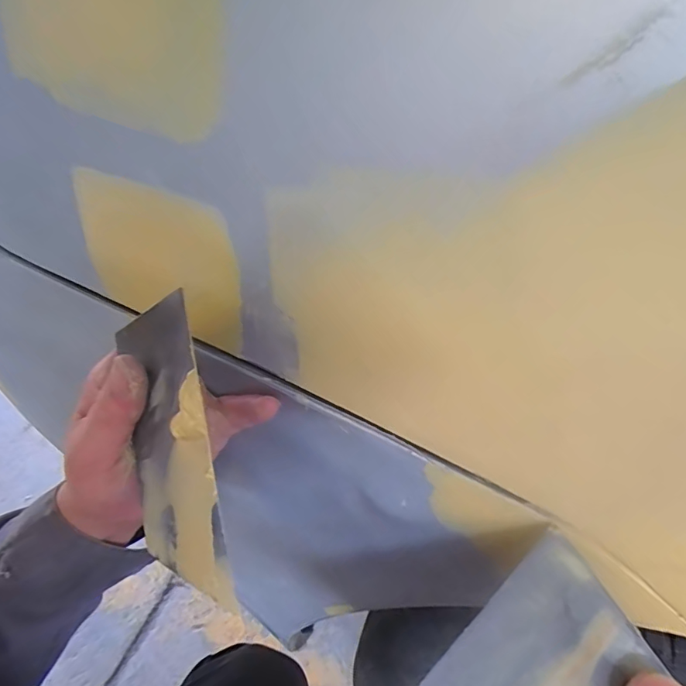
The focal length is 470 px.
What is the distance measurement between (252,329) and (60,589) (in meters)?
0.206

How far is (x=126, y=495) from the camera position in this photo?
0.820ft

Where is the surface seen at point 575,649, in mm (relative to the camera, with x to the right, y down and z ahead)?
(82, 108, 165)

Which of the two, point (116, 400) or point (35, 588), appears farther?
point (35, 588)

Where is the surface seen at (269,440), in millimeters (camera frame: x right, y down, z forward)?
(-44, 58, 278)

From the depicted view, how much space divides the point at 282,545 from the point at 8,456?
1.074m

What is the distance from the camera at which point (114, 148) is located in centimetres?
26.0

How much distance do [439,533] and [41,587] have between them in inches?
9.38

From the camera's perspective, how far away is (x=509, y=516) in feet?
0.660

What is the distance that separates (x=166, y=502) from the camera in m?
0.215

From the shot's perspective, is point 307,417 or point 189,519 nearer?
point 189,519

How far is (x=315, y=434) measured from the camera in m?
0.249

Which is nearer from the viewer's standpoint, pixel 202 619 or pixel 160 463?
pixel 160 463

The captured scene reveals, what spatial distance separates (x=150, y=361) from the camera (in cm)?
22.1

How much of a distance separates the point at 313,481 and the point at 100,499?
112 millimetres

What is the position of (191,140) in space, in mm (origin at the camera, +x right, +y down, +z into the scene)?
(-94, -126, 292)

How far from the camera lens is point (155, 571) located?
0.838m

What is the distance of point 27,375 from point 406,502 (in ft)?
1.272

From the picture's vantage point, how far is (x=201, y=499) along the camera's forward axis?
7.59 inches

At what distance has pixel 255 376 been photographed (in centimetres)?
26.1

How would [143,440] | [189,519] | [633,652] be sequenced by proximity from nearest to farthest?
[633,652] → [189,519] → [143,440]

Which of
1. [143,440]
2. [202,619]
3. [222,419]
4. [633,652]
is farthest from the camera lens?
[202,619]

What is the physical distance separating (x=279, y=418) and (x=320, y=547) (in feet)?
0.295
